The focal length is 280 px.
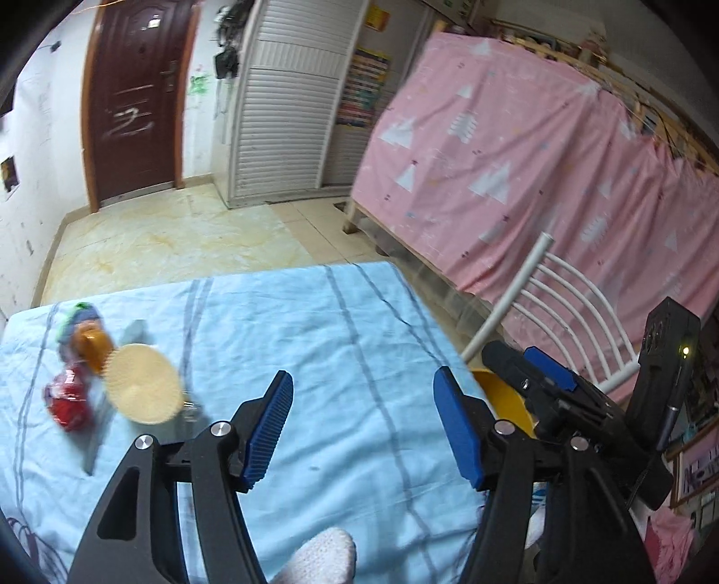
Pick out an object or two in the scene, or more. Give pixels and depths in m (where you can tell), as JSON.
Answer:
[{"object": "counter", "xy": [315, 324], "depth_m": 0.274}, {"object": "red crumpled wrapper", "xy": [68, 400]}, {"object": "bluish-green scrap", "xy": [83, 312]}]

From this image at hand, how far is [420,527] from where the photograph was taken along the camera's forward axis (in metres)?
0.154

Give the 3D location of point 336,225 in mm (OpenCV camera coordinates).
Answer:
(-174, -580, 1933)

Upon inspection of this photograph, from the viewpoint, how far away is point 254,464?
6.7 cm

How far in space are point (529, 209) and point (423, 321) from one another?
1.066m

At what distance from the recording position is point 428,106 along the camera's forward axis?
1.179 metres

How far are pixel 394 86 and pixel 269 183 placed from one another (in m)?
1.344

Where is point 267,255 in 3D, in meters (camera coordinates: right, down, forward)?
(-0.541, -0.290, 1.513)

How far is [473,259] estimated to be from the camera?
1.219m

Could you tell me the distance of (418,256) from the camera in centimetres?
146.5

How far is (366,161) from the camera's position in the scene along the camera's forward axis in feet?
5.013

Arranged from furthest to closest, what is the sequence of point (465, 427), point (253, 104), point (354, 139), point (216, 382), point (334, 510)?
1. point (354, 139)
2. point (253, 104)
3. point (216, 382)
4. point (334, 510)
5. point (465, 427)

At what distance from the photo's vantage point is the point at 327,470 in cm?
17.7

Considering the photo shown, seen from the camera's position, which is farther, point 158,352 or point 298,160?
point 298,160

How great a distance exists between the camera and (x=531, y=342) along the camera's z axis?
1.057m

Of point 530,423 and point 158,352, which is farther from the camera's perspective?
point 530,423

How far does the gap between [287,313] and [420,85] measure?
1.605 m

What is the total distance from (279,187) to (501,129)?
5.195 ft
